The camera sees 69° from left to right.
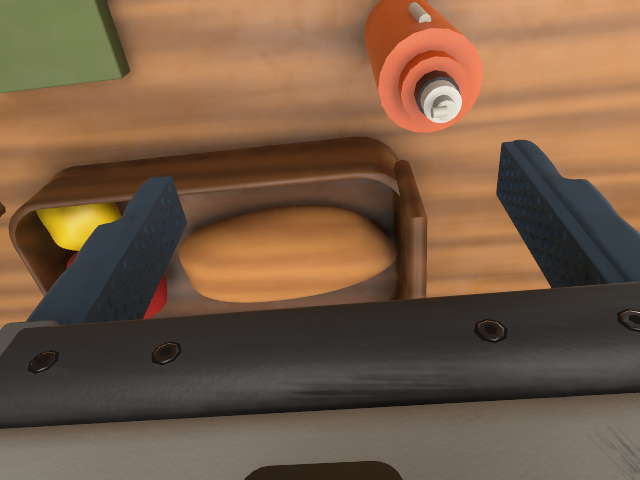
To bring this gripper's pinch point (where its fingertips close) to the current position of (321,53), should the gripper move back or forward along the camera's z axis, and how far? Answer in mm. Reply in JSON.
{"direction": "forward", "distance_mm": 298}

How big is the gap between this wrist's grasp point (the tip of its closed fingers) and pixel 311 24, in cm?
33.9

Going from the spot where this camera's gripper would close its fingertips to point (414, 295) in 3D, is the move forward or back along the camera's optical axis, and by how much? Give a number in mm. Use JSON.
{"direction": "forward", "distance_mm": 232}

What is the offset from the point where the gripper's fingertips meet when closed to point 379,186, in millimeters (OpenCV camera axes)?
(63, -42, 372)

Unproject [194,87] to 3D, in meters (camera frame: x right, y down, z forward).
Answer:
(-0.130, -0.158, 0.482)

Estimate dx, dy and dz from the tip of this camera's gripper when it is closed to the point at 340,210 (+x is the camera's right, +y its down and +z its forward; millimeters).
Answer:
(18, -14, 369)

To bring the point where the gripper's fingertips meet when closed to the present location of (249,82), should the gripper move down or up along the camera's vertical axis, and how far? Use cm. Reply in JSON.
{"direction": "up", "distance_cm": 14.2}

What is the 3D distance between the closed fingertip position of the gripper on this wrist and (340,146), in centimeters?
33.3

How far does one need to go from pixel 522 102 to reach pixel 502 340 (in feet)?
1.58

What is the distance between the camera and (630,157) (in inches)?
20.36

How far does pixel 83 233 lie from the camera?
1.635 ft

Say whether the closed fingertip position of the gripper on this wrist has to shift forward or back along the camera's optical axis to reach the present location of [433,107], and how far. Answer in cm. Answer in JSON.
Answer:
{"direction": "forward", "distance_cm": 9.9}

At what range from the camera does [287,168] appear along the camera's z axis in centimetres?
45.8

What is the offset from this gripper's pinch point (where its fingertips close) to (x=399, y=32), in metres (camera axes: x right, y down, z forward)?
(0.048, -0.118, 0.146)

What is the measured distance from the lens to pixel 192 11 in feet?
1.45

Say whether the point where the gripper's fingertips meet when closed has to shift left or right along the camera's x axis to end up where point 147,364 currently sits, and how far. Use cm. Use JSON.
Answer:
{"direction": "left", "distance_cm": 3.2}

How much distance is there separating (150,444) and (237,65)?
1.508ft

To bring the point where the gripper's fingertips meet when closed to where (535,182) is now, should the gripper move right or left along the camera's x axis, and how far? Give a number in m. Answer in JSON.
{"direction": "right", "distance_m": 0.054}

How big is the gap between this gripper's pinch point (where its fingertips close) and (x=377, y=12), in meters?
0.30

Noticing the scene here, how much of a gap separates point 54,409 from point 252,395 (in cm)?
2.9
